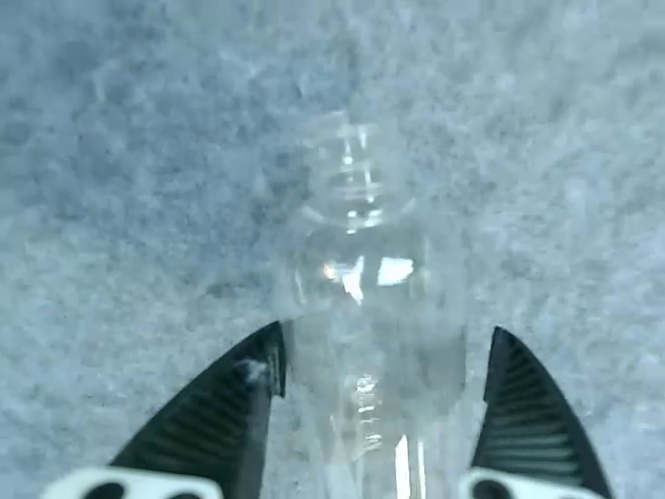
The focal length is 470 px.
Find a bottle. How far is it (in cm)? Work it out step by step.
Position in the image: (377, 347)
Opposite edges: (287, 305), (464, 305)
Size in pixels = 464 - 287 = 177 px
Real size ≈ 4.7 cm
Distance = focal length * real size / size in pixels = 470 * 4.7 / 177 = 12.5 cm
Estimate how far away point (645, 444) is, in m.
0.144
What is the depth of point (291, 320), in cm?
12.2
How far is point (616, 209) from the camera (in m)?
0.112
